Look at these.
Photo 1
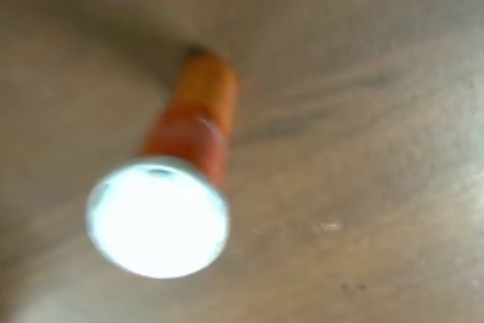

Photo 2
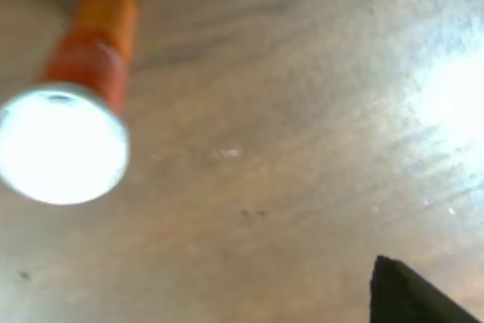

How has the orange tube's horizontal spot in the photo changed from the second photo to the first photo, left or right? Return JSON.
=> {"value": "right"}
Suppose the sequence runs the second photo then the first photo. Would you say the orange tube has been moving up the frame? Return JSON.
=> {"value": "no"}
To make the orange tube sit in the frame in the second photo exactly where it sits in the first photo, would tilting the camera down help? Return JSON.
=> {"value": "no"}
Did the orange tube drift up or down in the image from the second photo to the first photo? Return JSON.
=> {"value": "down"}
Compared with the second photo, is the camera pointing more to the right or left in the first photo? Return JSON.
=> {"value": "left"}
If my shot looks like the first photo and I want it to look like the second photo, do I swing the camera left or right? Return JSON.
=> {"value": "right"}
